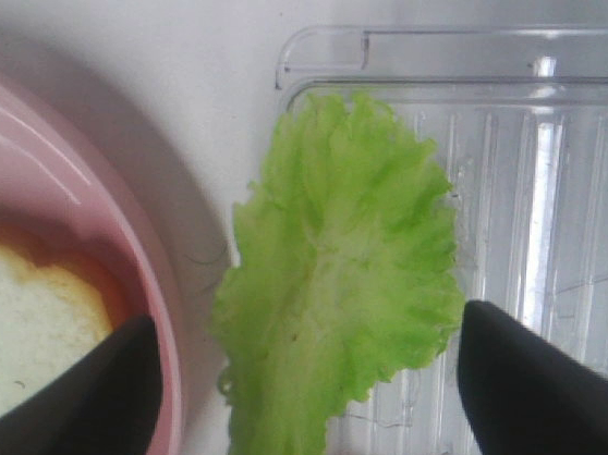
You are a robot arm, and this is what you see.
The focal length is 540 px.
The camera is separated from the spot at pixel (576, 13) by 16.2 centimetres.
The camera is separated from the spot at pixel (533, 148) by 17.5 centimetres.
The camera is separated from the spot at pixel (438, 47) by 16.7 centimetres.
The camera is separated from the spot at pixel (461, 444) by 19.9 centimetres.
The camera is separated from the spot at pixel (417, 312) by 17.9 centimetres.
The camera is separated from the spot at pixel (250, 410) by 10.9 centimetres.
